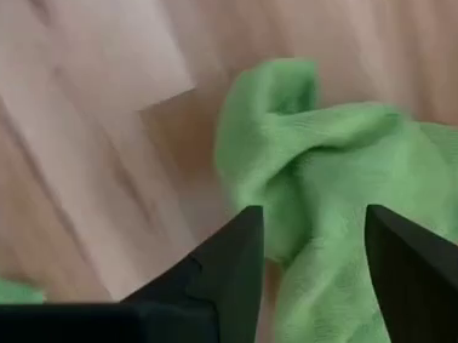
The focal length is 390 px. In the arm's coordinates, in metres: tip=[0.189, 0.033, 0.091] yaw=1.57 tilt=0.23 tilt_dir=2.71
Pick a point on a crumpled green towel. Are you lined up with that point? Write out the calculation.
Crumpled green towel: pixel (336, 172)
Where the gripper would land: (295, 179)
Offset right in the image ~ 0.017 m
Offset up in the image ~ 0.003 m
Image right, in the arm's axes = (cos(yaw), sin(yaw)) = (cos(1.57), sin(1.57)) = (0.001, 1.000)
Image up, in the arm's axes = (-sin(yaw), cos(yaw)) = (-1.000, 0.001)
Move = offset right * image right + offset up * image up = 0.017 * (0.001, 1.000) + 0.003 * (-1.000, 0.001) = (-0.003, 0.017) m
Goal = tip + move = (0.189, 0.033) + (-0.003, 0.017) = (0.186, 0.050) m
Distance to move = sqrt((-0.003)**2 + 0.017**2) = 0.017 m
Lined up (within 0.02 m)? 0.017 < 0.02, so yes
